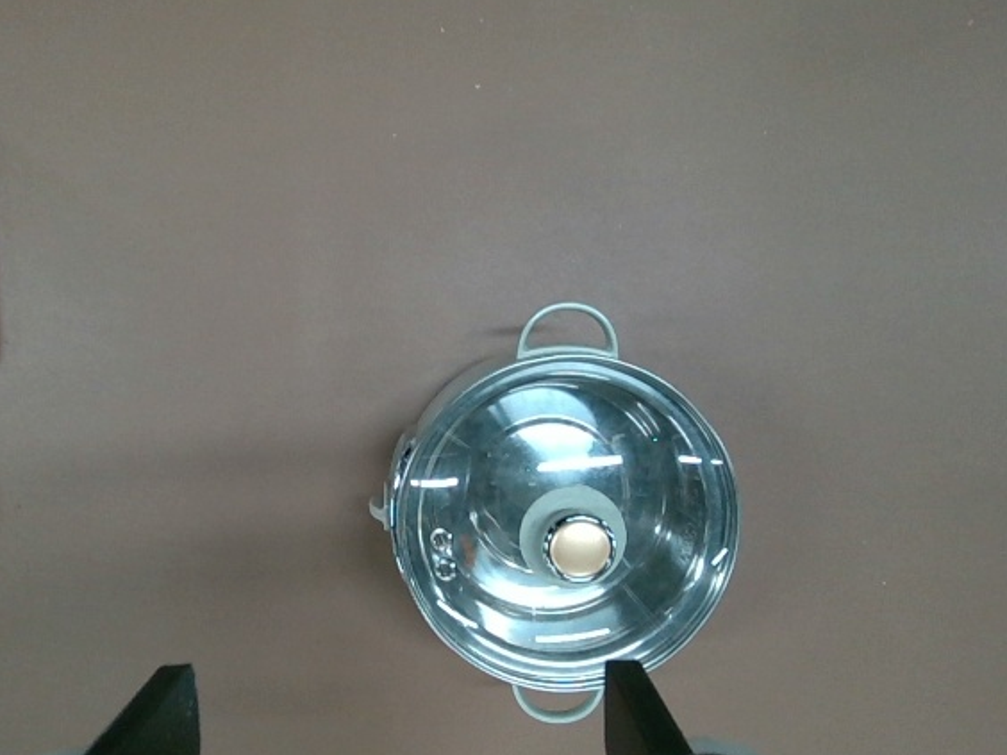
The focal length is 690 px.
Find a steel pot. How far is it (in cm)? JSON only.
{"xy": [556, 507], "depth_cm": 44.9}
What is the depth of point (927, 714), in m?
0.624
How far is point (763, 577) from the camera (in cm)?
61.5
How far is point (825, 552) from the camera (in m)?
0.611
